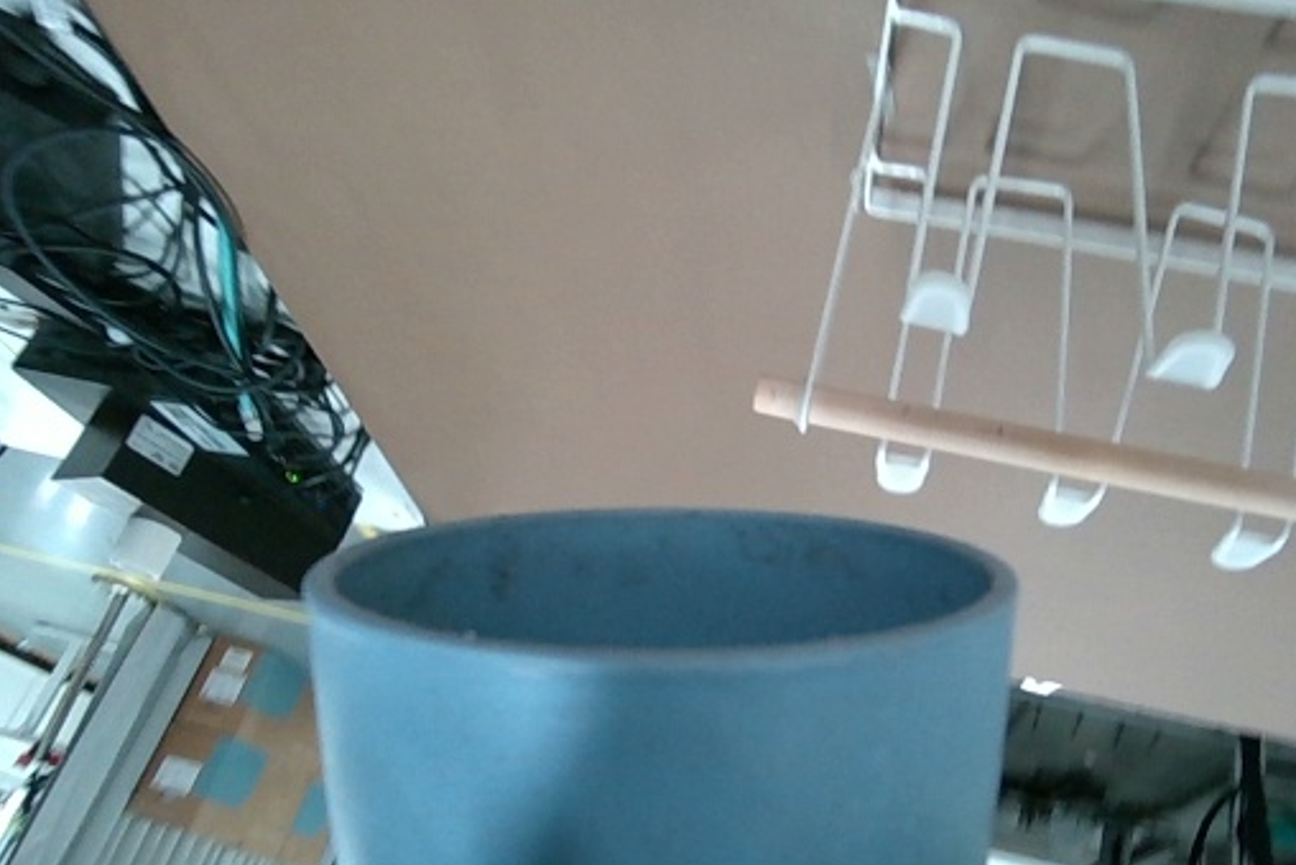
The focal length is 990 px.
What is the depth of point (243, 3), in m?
0.470
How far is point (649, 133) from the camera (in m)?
0.483
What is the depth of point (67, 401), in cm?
80.4
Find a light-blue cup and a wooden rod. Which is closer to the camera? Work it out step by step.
Light-blue cup: pixel (659, 766), depth ≈ 7.9 cm
Wooden rod: pixel (1154, 473), depth ≈ 32.7 cm
Compare the depths: 7.9 < 32.7
Closer: light-blue cup
